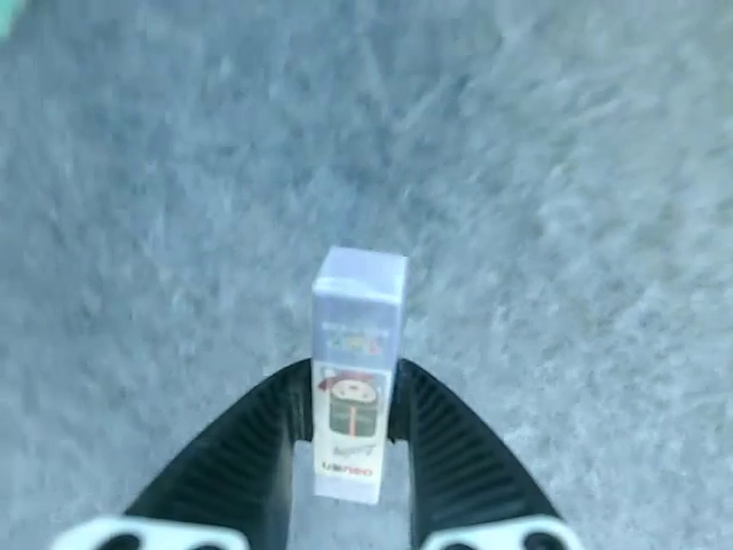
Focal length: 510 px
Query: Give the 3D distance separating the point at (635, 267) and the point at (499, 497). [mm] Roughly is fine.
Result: Approximately 121 millimetres.
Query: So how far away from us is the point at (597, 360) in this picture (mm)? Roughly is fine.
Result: Approximately 183 millimetres.
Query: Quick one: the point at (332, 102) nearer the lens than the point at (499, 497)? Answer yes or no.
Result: No.
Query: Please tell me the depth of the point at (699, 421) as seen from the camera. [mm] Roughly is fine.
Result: Approximately 190 millimetres.
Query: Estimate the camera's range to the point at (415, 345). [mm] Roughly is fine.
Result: Approximately 180 millimetres.
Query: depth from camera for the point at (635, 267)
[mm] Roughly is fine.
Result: Approximately 176 millimetres.
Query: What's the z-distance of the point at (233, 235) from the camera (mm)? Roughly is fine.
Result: Approximately 170 millimetres.
